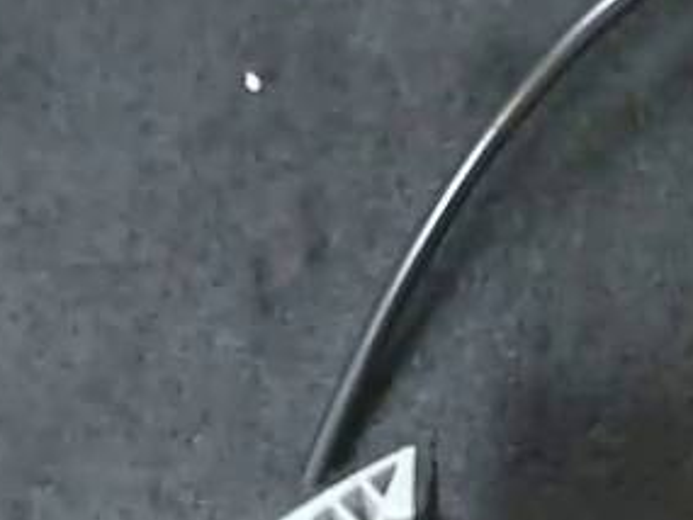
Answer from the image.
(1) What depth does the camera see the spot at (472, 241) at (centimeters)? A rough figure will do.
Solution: 13 centimeters.
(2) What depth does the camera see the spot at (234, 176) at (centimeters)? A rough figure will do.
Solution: 14 centimeters.
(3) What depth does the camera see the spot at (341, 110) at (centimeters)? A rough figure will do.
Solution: 14 centimeters.
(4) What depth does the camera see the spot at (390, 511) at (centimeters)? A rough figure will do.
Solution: 11 centimeters.
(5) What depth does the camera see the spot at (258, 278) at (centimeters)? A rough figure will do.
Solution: 14 centimeters.
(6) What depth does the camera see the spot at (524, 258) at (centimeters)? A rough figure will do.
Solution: 13 centimeters.
